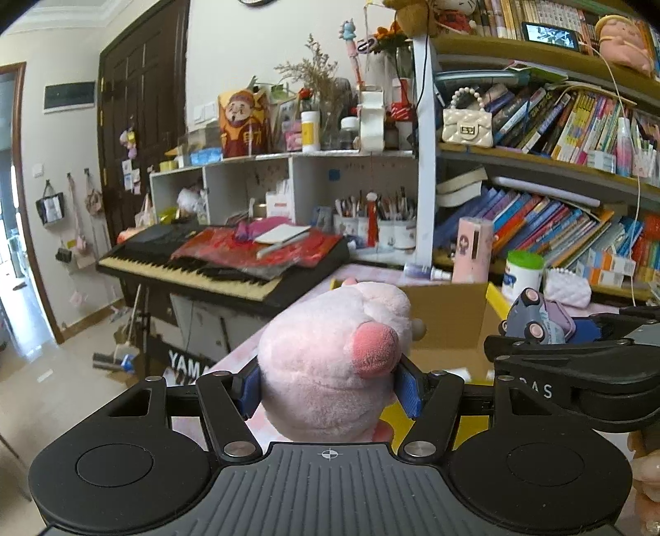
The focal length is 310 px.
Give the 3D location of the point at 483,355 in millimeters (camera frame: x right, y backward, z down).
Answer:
(231, -419, 107)

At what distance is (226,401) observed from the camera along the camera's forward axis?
0.081 metres

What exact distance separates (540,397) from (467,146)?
684 mm

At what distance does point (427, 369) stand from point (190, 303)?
1170mm

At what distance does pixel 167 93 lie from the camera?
1255mm

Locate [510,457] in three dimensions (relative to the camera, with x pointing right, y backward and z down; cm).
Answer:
(3.8, -5.0, 3.7)

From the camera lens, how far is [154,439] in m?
0.057

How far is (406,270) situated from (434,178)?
0.756 feet

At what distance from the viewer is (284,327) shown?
0.124 metres

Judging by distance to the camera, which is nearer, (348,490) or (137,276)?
(348,490)

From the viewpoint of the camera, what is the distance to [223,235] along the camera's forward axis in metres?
0.876

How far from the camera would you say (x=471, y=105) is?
584mm

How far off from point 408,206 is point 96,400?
1766 millimetres

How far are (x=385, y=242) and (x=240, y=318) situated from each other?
2.181 ft

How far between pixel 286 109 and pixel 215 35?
2.108 ft

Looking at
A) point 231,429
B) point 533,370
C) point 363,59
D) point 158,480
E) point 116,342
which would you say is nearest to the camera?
point 158,480

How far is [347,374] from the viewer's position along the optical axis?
10.9 cm

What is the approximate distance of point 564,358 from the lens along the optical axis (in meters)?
0.095

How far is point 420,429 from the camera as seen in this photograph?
67mm

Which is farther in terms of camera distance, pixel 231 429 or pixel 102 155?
pixel 102 155

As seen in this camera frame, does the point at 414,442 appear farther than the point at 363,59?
No

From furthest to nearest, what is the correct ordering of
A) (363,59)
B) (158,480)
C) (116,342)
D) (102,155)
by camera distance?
(102,155), (116,342), (363,59), (158,480)

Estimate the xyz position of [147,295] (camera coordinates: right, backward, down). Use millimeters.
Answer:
(-782, -1143, 48)
